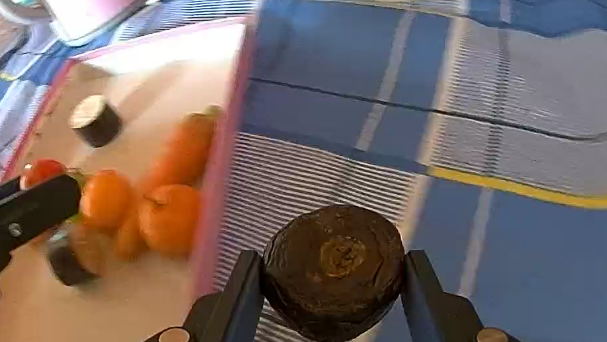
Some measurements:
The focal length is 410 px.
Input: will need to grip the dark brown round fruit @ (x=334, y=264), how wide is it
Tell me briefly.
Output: Around 4.1 cm, I'd say.
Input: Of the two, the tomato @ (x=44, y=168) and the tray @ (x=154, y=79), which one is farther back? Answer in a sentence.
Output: The tray is further away.
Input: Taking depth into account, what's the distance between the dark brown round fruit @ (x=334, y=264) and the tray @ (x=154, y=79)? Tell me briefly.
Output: Straight line: 27.5 cm.
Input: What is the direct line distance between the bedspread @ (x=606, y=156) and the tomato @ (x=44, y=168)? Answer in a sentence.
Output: They're about 29.3 cm apart.
